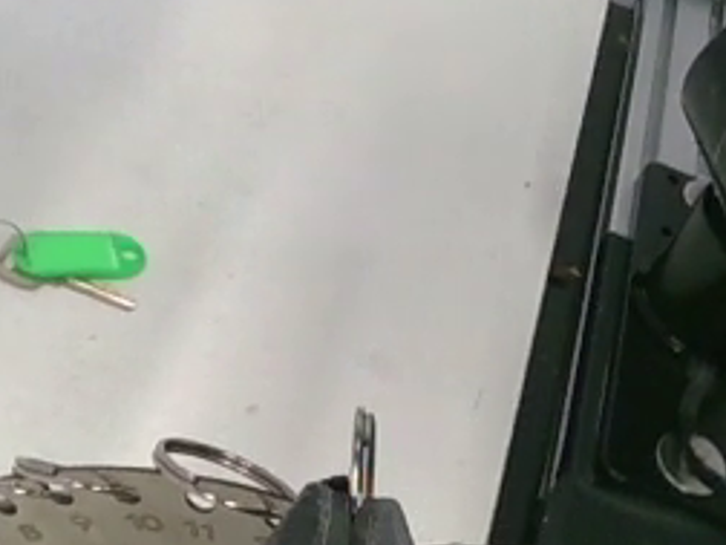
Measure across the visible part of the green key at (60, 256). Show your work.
True size ≈ 4.8 cm
Edge pixels: (12, 256), (145, 256)
Size in the image = 145 - 12 = 133 px
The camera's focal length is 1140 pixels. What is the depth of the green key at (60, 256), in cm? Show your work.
Distance from the camera = focal length × true size / size in the image = 1140 × 4.8 / 133 = 41.1 cm
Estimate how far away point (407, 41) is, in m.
0.572
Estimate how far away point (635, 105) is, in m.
0.596
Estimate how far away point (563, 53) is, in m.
0.607
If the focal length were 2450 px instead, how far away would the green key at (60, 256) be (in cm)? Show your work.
Distance from the camera = focal length × true size / size in the image = 2450 × 4.8 / 133 = 88.4 cm
